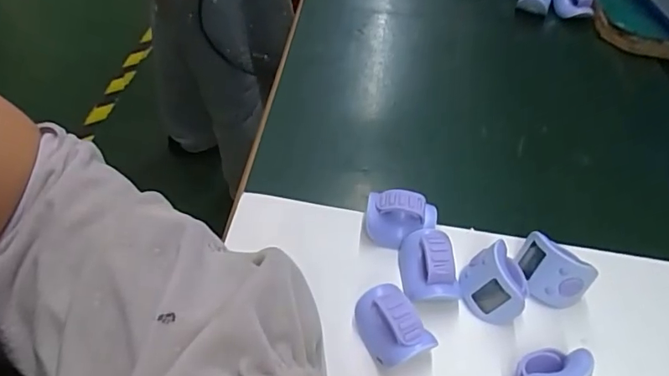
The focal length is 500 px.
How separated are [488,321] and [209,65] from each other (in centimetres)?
73.7

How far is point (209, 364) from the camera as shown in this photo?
172mm

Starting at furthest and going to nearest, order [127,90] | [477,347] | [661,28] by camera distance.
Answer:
[127,90] → [661,28] → [477,347]

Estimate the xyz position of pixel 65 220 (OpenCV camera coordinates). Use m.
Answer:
(-0.121, 0.015, 0.228)

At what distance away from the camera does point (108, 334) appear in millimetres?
198

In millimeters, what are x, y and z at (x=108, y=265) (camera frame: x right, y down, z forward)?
(-94, 32, 209)

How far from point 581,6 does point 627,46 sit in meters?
0.057

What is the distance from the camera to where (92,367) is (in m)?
0.197

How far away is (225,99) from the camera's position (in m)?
0.932

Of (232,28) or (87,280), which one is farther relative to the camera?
(232,28)

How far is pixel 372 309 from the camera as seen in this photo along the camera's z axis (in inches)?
9.97

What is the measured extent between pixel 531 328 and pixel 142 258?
20.2 cm

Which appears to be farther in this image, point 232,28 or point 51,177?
point 232,28

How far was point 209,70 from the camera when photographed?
892 millimetres

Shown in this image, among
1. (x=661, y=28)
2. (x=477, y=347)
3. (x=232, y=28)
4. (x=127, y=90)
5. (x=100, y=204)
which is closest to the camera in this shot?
(x=100, y=204)

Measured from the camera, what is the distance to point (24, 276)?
221 mm

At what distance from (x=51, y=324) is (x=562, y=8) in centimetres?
49.4

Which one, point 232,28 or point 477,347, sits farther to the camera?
point 232,28

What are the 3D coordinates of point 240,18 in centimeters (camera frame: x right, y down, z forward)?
(-14.8, -26.7, 79.2)

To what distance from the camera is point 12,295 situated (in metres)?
0.222

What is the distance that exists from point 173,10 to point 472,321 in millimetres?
760

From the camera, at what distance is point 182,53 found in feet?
3.041

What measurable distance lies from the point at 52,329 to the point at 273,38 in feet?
2.388
